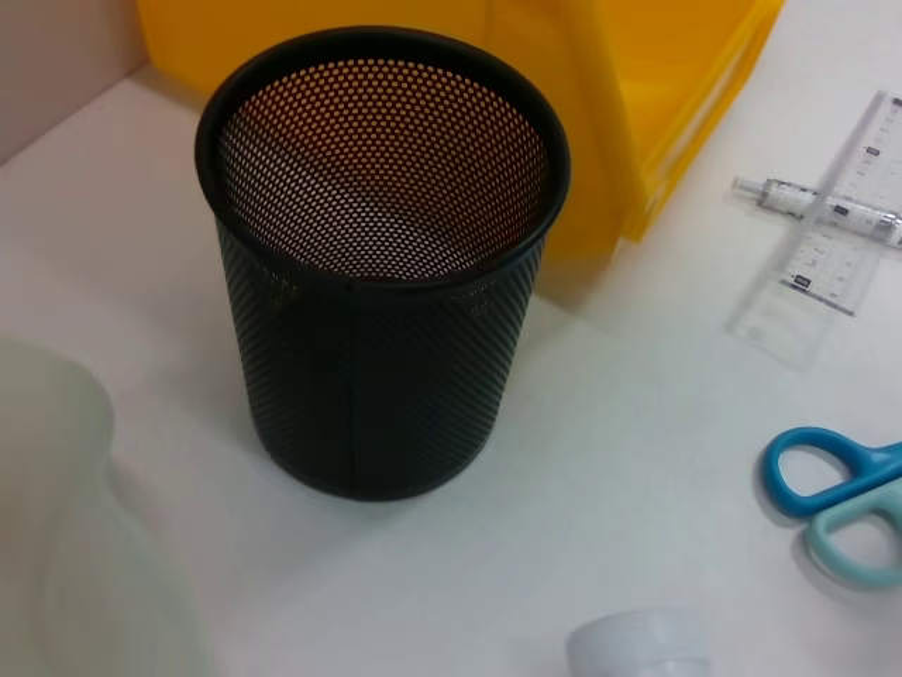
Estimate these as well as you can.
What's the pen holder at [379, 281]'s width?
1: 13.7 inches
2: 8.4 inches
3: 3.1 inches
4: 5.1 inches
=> 3
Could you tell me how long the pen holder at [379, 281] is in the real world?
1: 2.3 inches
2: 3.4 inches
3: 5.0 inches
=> 3
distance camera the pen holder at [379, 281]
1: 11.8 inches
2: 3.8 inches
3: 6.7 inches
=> 3
